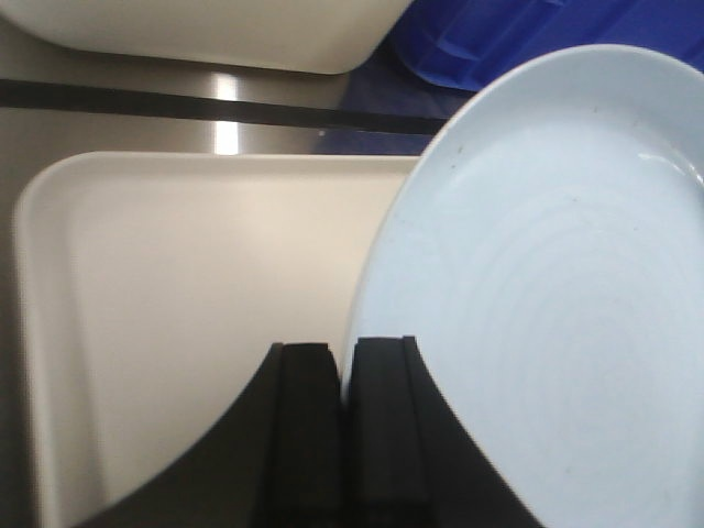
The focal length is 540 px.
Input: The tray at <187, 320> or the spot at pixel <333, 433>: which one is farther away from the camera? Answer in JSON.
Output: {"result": "tray at <187, 320>"}
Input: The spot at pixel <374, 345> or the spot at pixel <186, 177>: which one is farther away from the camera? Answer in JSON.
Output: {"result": "spot at pixel <186, 177>"}
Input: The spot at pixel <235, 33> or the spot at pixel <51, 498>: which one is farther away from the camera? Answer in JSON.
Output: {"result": "spot at pixel <235, 33>"}
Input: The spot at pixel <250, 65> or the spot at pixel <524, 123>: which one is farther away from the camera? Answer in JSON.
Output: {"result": "spot at pixel <250, 65>"}
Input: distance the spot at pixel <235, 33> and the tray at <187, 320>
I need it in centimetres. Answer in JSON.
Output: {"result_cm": 14.3}
